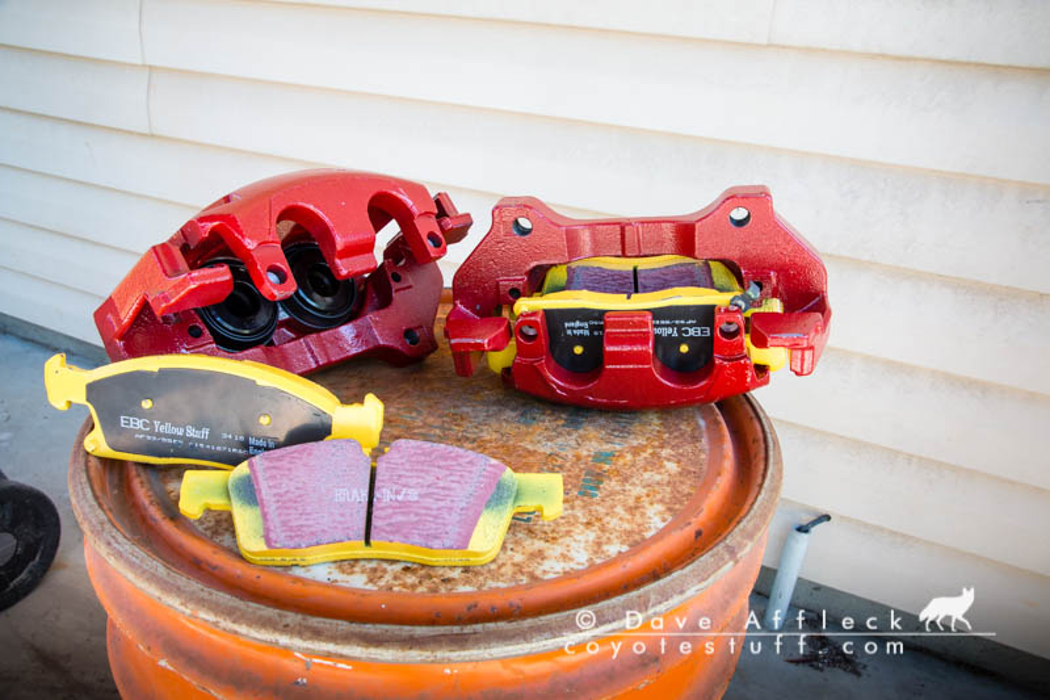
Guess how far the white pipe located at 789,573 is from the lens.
38.2 inches
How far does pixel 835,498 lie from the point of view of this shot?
36.7 inches
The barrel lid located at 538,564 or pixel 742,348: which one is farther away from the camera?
pixel 742,348
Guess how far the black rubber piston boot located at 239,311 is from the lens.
24.0 inches
